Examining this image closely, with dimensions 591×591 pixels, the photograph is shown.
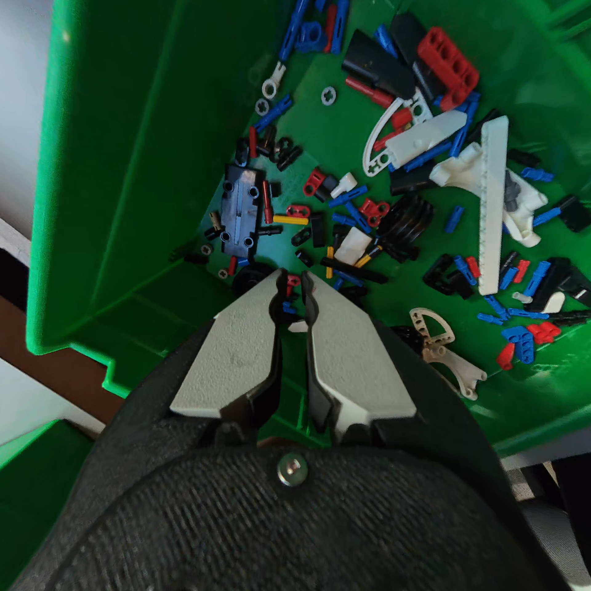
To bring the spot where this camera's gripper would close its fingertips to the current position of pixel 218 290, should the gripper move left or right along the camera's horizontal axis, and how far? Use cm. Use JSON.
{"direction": "left", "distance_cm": 5.9}

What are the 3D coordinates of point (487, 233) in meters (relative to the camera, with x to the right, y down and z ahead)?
(0.113, -0.036, 0.146)

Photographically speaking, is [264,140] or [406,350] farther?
[264,140]

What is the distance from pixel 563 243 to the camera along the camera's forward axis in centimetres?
15.2

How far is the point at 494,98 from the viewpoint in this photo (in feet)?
0.388

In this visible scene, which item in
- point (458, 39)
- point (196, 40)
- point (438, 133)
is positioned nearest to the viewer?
point (196, 40)

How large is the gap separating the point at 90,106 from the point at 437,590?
12.5 cm

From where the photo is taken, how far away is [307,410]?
0.168m

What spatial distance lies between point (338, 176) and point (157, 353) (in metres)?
0.146

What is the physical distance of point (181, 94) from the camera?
8.8 centimetres

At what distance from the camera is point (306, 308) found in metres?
0.112

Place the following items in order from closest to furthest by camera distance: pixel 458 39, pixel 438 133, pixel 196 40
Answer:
pixel 196 40
pixel 458 39
pixel 438 133

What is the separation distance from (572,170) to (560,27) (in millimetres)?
75

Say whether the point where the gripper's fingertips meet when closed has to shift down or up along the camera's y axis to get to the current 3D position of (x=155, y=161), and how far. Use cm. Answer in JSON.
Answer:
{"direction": "up", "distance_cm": 3.8}

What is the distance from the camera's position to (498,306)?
17.3 centimetres

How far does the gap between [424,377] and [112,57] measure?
0.120 meters

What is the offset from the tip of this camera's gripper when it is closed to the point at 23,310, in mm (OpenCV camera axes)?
(-209, 26, 39)

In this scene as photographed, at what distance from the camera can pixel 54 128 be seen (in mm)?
64

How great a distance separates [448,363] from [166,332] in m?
0.213

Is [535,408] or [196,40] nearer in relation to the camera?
[196,40]

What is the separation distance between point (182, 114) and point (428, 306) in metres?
0.186

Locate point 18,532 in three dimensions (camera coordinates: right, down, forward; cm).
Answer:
(-16.4, 14.0, 14.7)

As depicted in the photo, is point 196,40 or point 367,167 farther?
point 367,167

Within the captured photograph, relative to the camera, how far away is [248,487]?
47 mm

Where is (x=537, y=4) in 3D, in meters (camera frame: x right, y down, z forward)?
(0.074, -0.089, 0.075)

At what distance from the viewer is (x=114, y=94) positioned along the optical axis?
7.0 centimetres

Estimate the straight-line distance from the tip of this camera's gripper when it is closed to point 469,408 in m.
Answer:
0.195
